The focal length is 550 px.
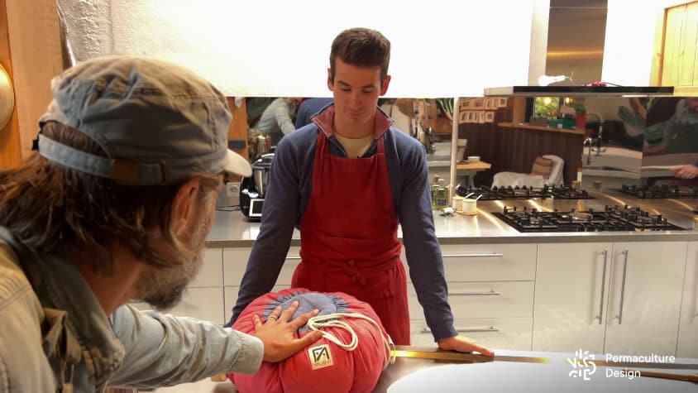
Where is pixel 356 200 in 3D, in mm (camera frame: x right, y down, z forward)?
(23, 12, 1604)

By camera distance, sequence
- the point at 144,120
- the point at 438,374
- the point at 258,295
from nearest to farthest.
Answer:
the point at 144,120, the point at 438,374, the point at 258,295

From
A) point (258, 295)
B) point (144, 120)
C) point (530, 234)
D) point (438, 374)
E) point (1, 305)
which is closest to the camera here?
point (1, 305)

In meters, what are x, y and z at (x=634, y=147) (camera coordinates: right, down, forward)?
(1.58, -0.27, 3.02)

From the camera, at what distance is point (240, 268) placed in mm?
2432

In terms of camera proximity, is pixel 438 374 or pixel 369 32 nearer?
pixel 438 374

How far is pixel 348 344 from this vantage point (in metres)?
0.98

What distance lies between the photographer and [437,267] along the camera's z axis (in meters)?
1.48

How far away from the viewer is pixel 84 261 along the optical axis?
658 mm

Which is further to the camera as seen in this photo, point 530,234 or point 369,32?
point 530,234

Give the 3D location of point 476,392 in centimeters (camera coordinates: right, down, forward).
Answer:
(25, 39, 108)

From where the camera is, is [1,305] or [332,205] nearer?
[1,305]

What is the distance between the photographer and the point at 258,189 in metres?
2.80

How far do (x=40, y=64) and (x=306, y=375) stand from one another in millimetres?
967

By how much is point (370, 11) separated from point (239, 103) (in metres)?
0.85

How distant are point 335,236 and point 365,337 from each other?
0.62 meters

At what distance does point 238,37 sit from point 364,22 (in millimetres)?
668

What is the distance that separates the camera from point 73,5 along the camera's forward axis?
2668mm

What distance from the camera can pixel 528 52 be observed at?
9.83 feet

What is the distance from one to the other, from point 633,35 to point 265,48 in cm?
206

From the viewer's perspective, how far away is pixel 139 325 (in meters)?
0.92

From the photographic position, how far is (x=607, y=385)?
1116 millimetres

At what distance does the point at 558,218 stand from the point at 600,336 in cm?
59
